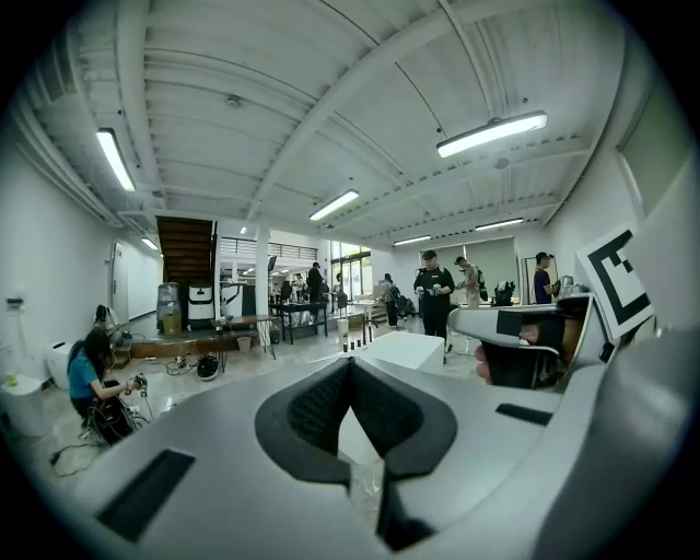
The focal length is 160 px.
The z-distance from the camera to the spot at pixel 219,325 is 1.93 m.
Looking at the spot at pixel 349,333 and the spot at pixel 282,343, what sits nearer the lens is the spot at pixel 282,343.
Relative to the camera, the spot at pixel 305,202 sits at a depth of 2.86 m.
The estimated depth of the spot at pixel 211,237 from the camera is 3.09 m.
The real-world distance between the spot at pixel 211,237 and the spot at pixel 282,343 is approximately 2.90 m.
Of the two, the spot at pixel 233,255 and the spot at pixel 413,174, the farther is the spot at pixel 233,255.
